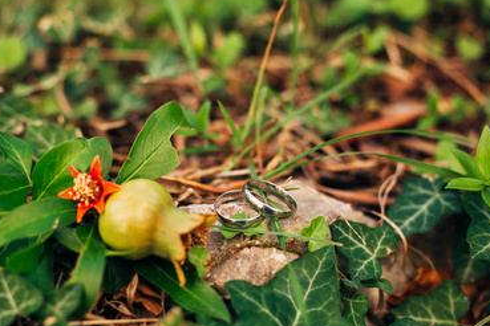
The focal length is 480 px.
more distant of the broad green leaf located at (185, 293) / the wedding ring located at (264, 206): The wedding ring
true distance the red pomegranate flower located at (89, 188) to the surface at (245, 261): 0.069 meters
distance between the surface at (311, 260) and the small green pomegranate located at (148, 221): 0.069 meters
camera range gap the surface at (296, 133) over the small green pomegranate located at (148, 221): 0.118 meters
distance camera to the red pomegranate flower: 0.173 meters
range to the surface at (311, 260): 0.190 meters
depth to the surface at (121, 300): 0.186 meters
